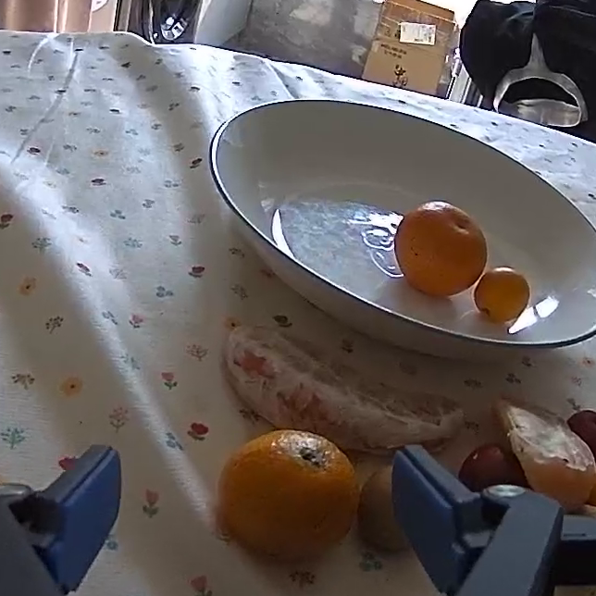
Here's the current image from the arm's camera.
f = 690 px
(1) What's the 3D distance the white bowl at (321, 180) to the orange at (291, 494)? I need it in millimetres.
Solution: 217 mm
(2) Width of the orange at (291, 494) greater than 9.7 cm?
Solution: No
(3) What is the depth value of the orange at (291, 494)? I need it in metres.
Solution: 0.181 m
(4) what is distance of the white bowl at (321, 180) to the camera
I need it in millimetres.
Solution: 364 mm
